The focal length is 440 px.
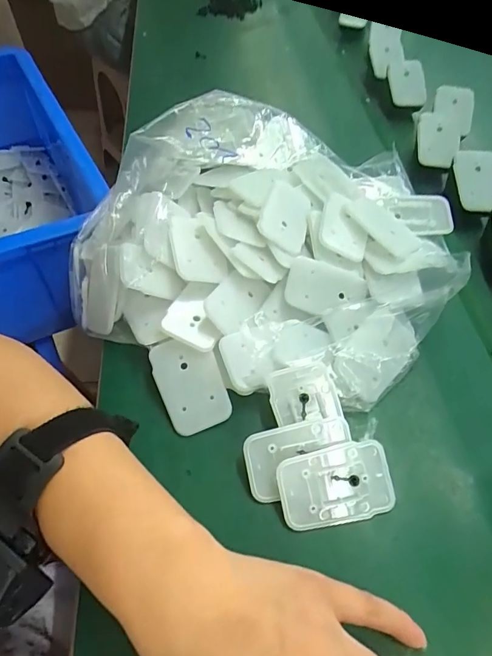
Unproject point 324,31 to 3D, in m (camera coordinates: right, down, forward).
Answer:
(0.149, -0.561, 0.824)

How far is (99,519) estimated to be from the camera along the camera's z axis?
201 mm

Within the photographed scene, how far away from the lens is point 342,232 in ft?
1.165

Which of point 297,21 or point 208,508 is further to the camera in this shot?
point 297,21

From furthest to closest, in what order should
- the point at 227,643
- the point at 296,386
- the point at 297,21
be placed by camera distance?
1. the point at 297,21
2. the point at 296,386
3. the point at 227,643

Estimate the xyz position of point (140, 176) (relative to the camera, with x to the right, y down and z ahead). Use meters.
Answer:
(-0.089, -0.128, 0.369)

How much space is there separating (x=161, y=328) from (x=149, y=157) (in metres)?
0.154

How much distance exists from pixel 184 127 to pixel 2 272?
0.685ft

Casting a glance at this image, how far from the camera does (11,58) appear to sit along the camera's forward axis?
1.687 feet

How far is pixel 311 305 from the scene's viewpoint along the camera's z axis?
0.338 meters

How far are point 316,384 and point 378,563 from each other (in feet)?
0.367

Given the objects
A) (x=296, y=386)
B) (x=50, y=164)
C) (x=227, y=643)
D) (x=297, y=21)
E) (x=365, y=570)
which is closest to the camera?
(x=227, y=643)

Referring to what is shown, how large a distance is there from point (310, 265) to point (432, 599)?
0.228 m

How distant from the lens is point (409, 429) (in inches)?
11.67

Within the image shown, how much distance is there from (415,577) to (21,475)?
0.730 ft

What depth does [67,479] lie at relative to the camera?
0.214 metres

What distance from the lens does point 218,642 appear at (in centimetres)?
18.0

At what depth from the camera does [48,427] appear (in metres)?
0.233

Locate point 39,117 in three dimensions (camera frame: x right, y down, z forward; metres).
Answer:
(-0.249, -0.254, 0.527)

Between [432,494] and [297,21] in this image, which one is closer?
[432,494]

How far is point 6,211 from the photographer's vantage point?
21.51 inches

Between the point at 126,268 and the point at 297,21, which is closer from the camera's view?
the point at 126,268

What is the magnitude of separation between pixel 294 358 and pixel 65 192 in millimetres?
398
